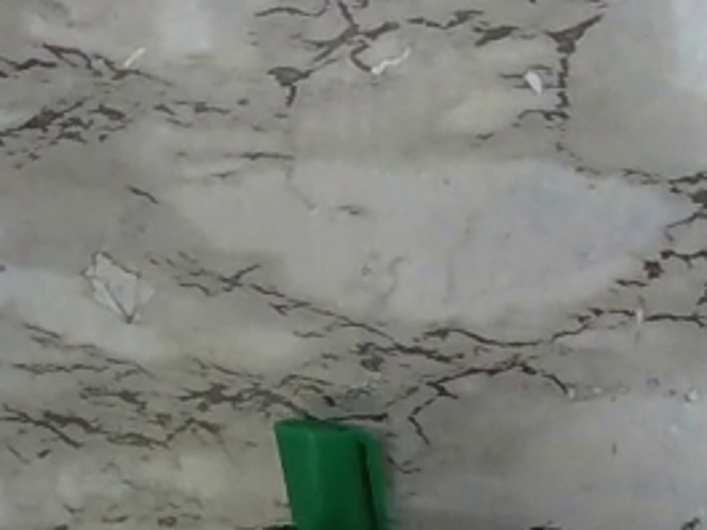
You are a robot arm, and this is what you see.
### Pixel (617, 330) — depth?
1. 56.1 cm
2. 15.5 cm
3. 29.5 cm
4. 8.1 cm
2

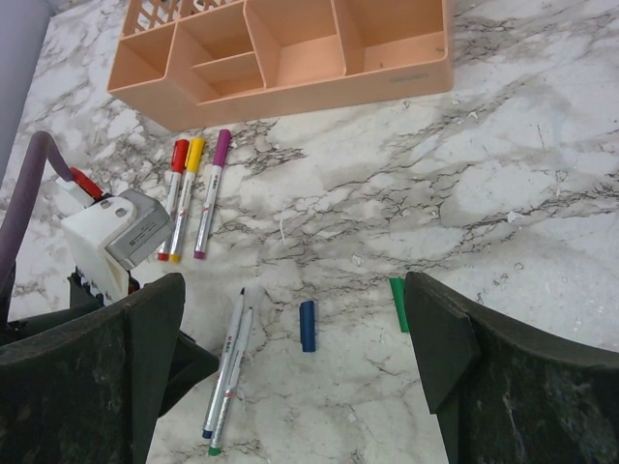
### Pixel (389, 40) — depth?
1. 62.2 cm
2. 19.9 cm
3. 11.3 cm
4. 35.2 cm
4

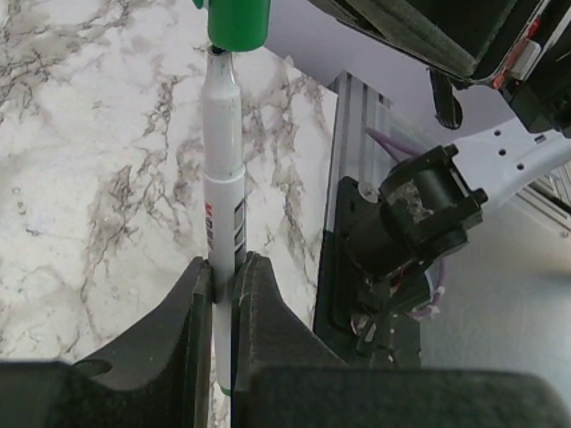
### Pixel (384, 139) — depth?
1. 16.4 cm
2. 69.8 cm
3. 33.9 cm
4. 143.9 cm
2

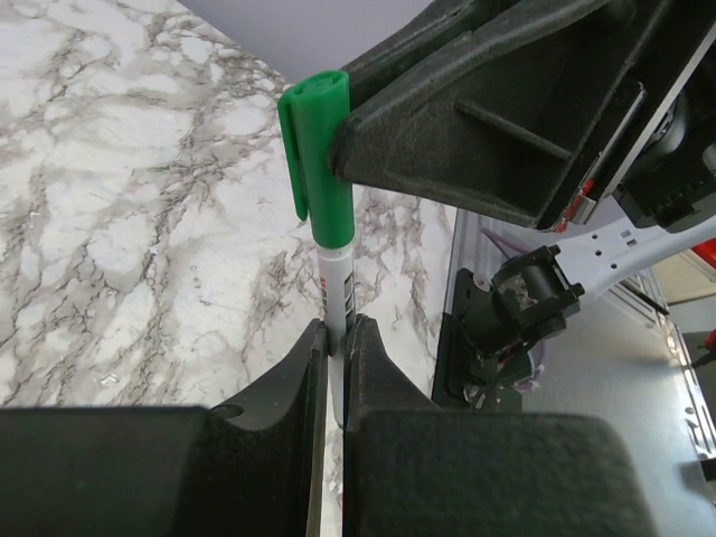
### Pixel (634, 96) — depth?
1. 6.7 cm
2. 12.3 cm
2

